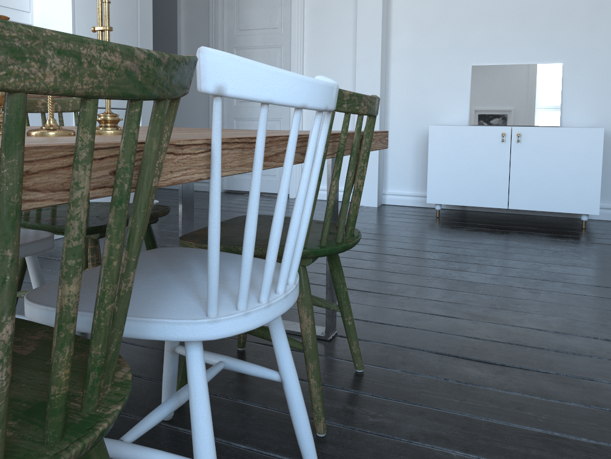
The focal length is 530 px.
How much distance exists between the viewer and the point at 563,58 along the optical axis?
4139 mm

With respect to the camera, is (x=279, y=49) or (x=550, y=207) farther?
(x=279, y=49)

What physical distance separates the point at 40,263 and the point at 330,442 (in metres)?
2.06

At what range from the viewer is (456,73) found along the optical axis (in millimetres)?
4462

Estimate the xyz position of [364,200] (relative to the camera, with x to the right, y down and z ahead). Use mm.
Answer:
(528, -259, 4776)

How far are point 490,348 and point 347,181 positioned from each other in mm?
899

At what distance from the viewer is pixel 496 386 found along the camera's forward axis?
62.8 inches

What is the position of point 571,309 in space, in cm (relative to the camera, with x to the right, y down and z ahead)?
(108, 32, 222)

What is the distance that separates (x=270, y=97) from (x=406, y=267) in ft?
7.12

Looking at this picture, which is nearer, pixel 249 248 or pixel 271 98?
pixel 271 98

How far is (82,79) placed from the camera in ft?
1.38

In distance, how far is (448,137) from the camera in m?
4.05

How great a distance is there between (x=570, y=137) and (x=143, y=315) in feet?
12.0

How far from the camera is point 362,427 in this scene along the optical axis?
4.51 feet

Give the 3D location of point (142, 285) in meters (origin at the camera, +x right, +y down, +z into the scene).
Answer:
(-0.30, 0.10, 1.00)

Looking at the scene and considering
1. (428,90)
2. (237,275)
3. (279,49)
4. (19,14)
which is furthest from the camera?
(279,49)

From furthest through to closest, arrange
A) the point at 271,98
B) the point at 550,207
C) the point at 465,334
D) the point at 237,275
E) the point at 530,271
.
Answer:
the point at 550,207 → the point at 530,271 → the point at 465,334 → the point at 237,275 → the point at 271,98

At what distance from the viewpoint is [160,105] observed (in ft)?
1.86

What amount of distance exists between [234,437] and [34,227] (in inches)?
32.4

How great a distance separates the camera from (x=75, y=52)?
410 mm

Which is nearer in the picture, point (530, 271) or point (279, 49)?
point (530, 271)

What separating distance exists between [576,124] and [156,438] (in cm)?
405

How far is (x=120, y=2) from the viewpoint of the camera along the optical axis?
11.3ft
